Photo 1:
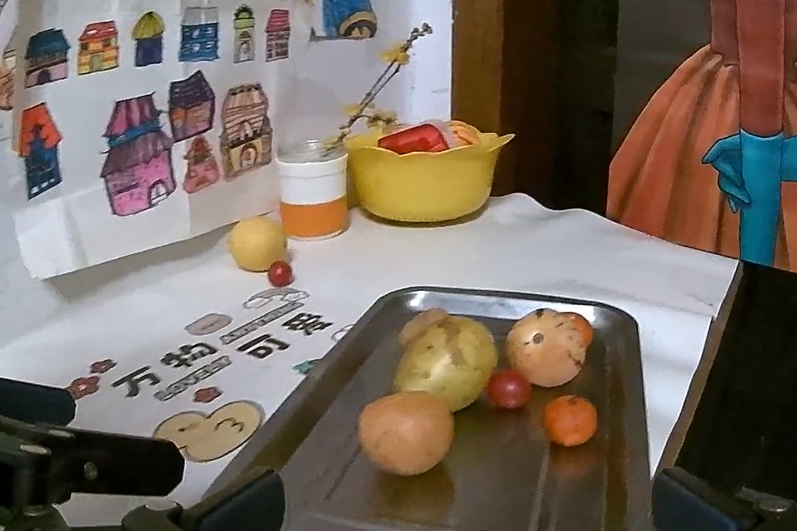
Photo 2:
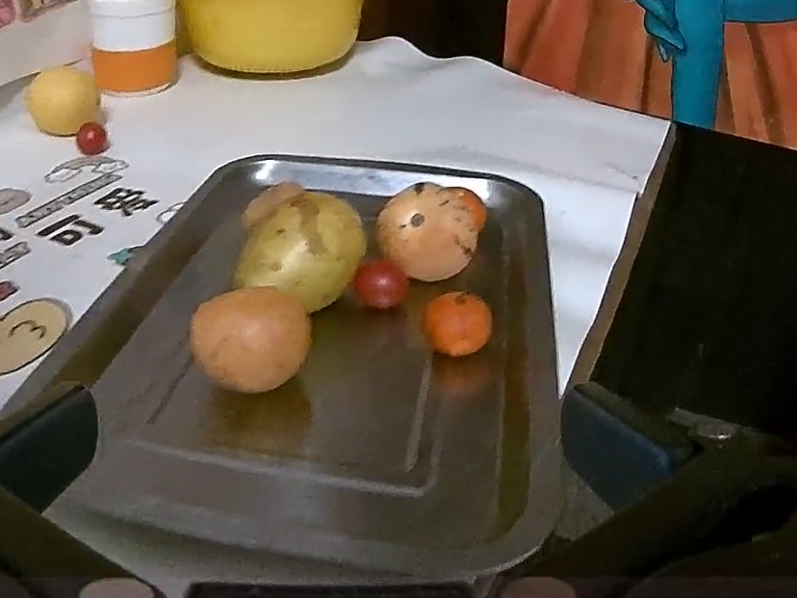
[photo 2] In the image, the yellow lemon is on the left.
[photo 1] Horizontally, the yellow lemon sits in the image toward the left.
